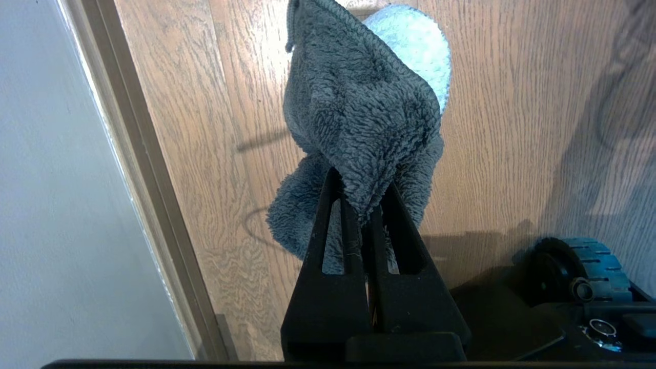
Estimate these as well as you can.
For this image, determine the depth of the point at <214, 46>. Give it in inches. 17.5 in
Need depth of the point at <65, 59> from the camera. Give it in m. 0.367 m
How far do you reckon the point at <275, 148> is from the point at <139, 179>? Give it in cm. 19.1 cm
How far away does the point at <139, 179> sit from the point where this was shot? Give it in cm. 45.6 cm
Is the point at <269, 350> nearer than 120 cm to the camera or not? yes
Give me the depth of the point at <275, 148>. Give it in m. 0.500 m
